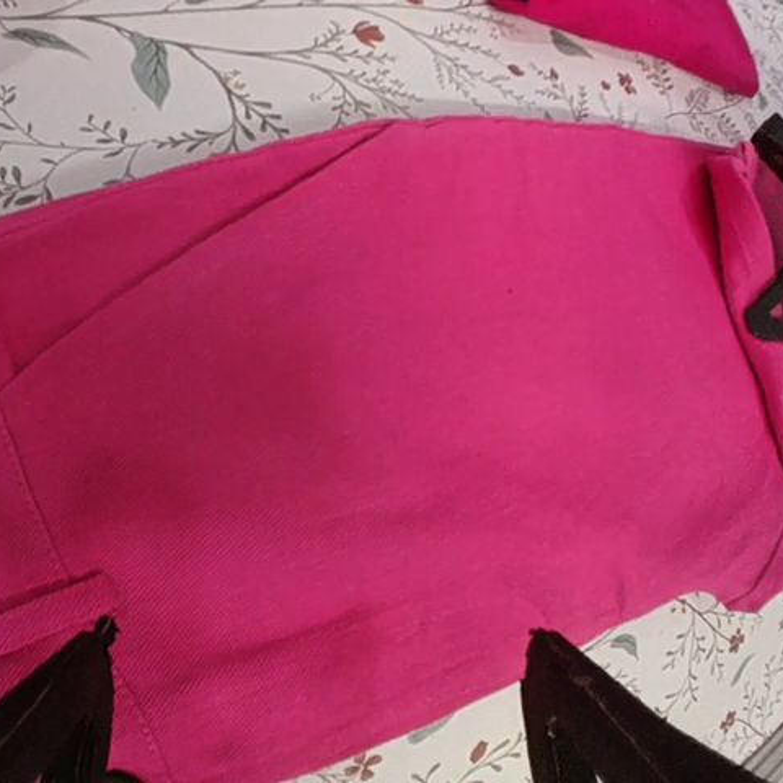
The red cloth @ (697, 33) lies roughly 408 millimetres from the fingertips.
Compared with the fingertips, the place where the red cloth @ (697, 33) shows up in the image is higher.
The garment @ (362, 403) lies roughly 101 millimetres from the fingertips.
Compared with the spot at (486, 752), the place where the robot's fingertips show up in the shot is higher.
